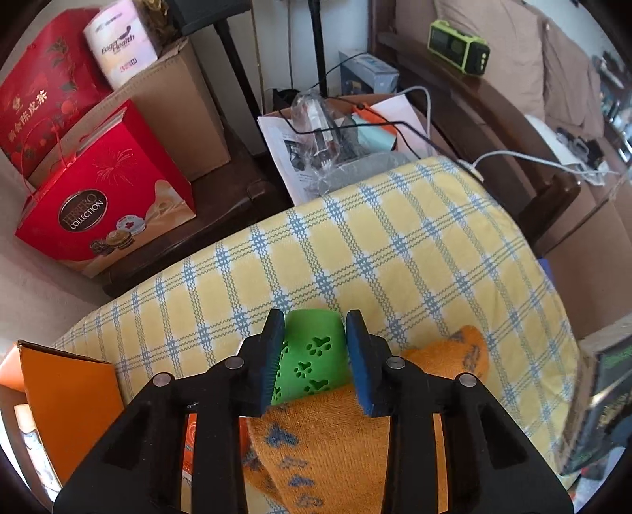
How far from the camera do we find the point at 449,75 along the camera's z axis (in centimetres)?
30.5

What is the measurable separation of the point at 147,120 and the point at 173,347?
0.35m

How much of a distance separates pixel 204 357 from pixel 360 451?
0.349 ft

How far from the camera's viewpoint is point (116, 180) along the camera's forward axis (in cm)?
24.7

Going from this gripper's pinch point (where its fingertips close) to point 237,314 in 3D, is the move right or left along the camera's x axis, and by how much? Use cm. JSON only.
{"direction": "left", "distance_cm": 4.7}

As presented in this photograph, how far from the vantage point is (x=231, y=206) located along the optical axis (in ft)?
1.31

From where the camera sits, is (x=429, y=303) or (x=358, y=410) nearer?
(x=358, y=410)

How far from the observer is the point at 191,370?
0.13m

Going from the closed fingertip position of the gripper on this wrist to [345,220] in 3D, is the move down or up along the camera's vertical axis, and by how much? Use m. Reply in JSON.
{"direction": "up", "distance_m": 0.061}

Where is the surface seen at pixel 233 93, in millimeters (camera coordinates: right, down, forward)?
(-217, -449, 526)

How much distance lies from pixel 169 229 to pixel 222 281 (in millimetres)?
311

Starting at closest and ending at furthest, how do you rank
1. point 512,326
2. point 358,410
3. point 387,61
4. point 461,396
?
point 461,396 < point 358,410 < point 512,326 < point 387,61

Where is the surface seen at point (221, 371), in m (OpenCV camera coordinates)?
(-0.032, 0.039, 0.074)

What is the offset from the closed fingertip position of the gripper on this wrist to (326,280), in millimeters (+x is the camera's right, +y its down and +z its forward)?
(8, -22, 17)

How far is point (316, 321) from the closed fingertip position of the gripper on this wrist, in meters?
0.01

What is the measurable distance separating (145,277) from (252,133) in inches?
20.16

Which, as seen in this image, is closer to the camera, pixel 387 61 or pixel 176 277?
pixel 176 277

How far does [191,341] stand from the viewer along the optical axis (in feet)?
0.46

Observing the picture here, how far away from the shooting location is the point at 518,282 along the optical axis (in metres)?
0.13

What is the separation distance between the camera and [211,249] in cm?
16.3

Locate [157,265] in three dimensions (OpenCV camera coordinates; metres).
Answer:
(-0.292, 0.012, 0.388)

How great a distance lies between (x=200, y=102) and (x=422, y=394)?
43.5 centimetres

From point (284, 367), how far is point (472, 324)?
11.6cm

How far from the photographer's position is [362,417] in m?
0.09

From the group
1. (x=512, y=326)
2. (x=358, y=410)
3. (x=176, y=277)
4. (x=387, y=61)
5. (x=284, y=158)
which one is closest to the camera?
(x=358, y=410)

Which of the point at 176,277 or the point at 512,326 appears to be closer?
the point at 512,326

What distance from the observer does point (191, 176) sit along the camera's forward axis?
41.4cm
